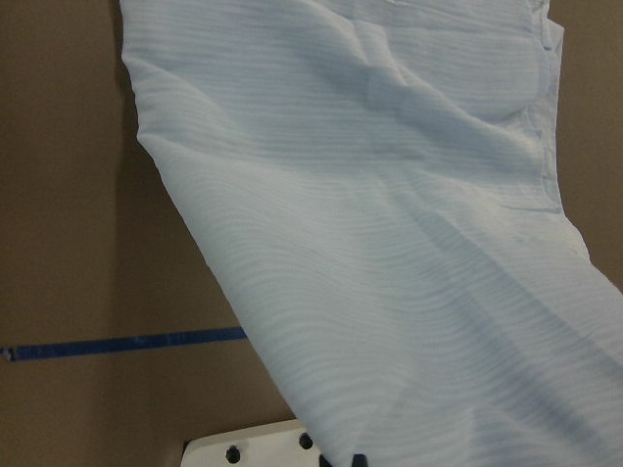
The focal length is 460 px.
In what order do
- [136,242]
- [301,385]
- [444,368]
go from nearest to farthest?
[301,385] < [444,368] < [136,242]

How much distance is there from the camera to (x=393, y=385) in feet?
0.690

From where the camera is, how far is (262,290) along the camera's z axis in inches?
8.50

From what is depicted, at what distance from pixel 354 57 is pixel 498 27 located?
0.461ft

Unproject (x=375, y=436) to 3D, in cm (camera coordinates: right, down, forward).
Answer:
(2.6, 8.2, 18.4)

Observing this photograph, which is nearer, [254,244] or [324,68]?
[254,244]

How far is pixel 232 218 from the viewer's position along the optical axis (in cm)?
24.4

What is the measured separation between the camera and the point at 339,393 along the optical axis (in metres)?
0.177

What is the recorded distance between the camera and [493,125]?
400 millimetres

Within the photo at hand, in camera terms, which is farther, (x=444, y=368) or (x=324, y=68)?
(x=324, y=68)

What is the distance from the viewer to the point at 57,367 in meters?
0.308

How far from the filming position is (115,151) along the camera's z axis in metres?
0.302

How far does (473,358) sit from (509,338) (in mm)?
29

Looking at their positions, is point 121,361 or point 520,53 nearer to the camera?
point 121,361

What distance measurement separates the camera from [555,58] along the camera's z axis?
41.8 centimetres

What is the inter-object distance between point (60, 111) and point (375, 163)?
0.740ft

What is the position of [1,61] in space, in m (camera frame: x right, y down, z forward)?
(-0.187, -0.104, 0.274)

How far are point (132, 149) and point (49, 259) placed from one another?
9.0 cm

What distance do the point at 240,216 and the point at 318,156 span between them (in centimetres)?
12.0

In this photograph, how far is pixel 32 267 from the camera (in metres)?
0.295

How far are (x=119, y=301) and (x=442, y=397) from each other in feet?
0.720

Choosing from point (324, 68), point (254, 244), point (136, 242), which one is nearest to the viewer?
point (254, 244)

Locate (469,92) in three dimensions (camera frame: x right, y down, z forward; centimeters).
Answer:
(13.5, -12.0, 38.8)
